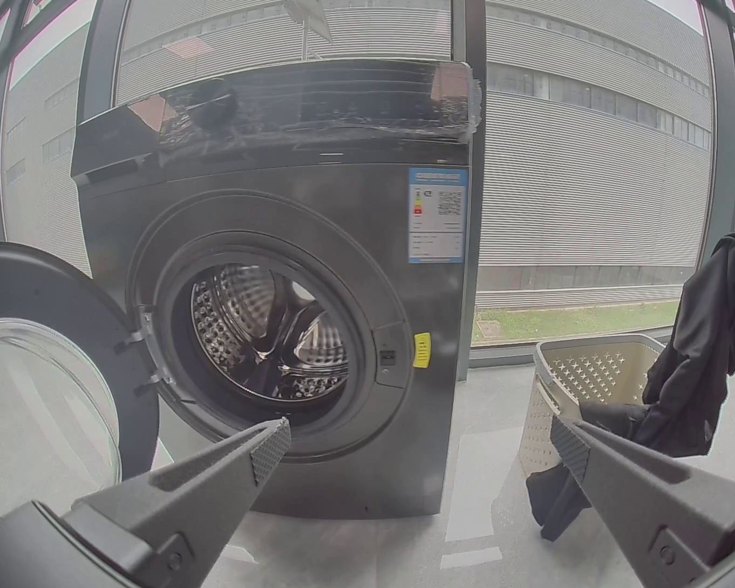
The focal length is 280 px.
camera-to-spot at pixel x=341, y=267 distance: 34 cm
the spot at pixel x=457, y=104 range from camera: 25 cm
estimated depth of the spot at pixel x=230, y=108: 27 cm
the spot at pixel x=301, y=467 range from camera: 47 cm
